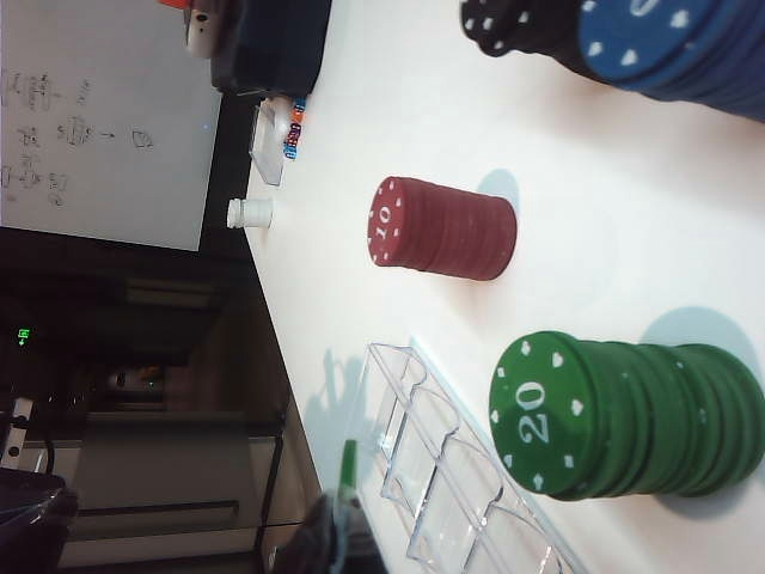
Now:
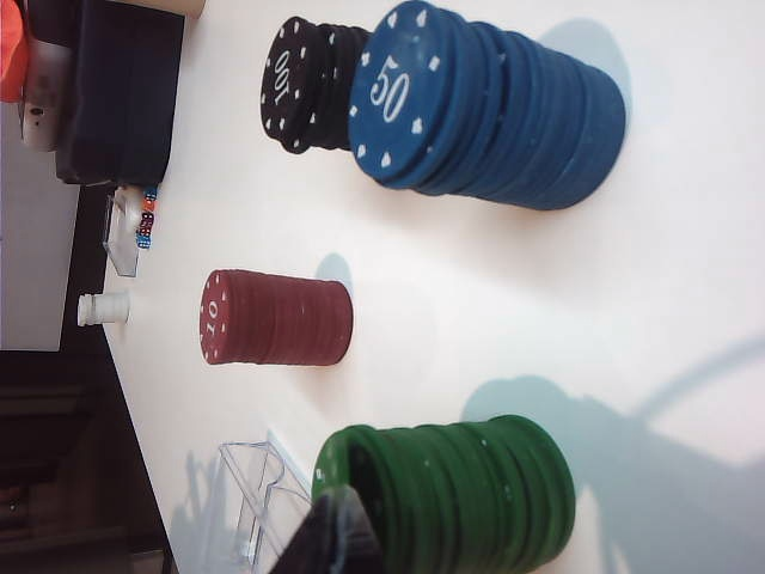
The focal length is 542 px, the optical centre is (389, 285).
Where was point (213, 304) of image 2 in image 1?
[385, 209]
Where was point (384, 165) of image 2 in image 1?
[625, 63]
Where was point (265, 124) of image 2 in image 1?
[465, 25]
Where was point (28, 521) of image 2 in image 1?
[164, 396]
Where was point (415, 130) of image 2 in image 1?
[676, 24]
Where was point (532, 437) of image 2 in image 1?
[730, 367]
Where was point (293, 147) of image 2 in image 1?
[493, 49]
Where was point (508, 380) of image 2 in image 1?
[704, 309]
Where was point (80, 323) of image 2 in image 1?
[230, 225]
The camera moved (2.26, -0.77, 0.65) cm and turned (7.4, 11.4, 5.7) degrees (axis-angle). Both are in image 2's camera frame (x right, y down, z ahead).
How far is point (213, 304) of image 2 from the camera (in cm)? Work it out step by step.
Same point in image 1: (385, 209)
Lens distortion: small
Corrected for the turn = (385, 209) rotated by (-7.4, -11.4, -5.7) degrees = (272, 285)
Parallax in x = 272 - 213 = 59 px
Pixels from centre = 272 - 389 = -117 px
Depth = (focal length · move right - pixels from centre · move ahead) / parallax = (542 · 2.26 - (-117) · 0.65) / 59 = (1224.92 - (-76.05)) / 59 = 1300.97 / 59 = 22.1 cm
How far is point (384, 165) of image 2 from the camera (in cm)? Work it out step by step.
Same point in image 1: (625, 63)
Lens distortion: small
Corrected for the turn = (625, 63) rotated by (-7.4, -11.4, -5.7) degrees = (481, 136)
Parallax in x = 481 - 384 = 97 px
Pixels from centre = 481 - 389 = 92 px
Depth = (focal length · move right - pixels from centre · move ahead) / parallax = (542 · 2.26 - 92 · 0.65) / 97 = (1224.92 - 59.8) / 97 = 1165.12 / 97 = 12.0 cm
